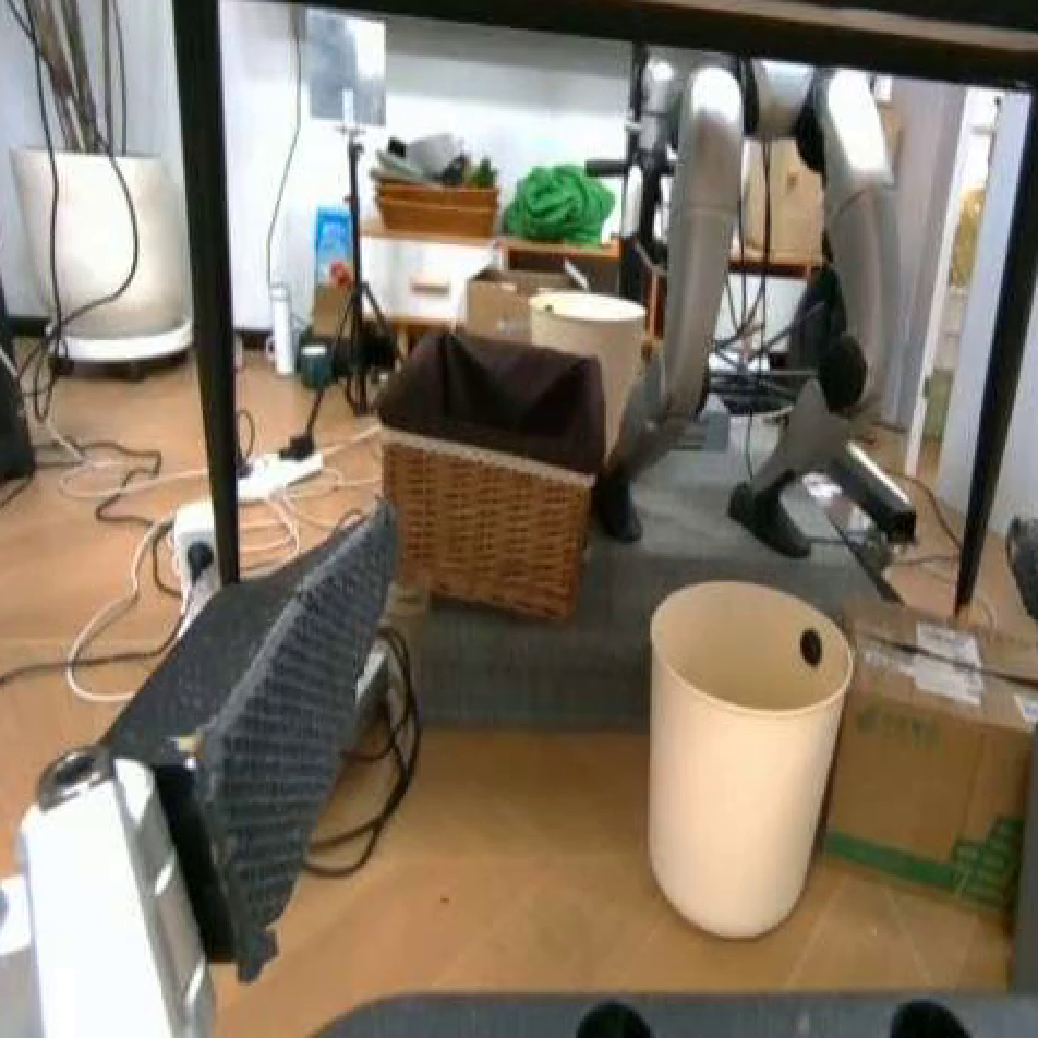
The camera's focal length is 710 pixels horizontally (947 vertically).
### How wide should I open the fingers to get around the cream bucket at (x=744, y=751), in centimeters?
My estimate is 19.9 centimeters.

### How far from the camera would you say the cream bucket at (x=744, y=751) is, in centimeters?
It's about 70.4 centimeters away.

